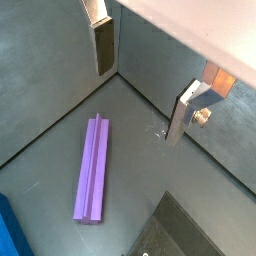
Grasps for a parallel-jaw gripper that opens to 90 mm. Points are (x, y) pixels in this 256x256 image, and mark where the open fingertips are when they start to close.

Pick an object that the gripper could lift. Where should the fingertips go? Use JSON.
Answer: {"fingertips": [[78, 167], [112, 168]]}

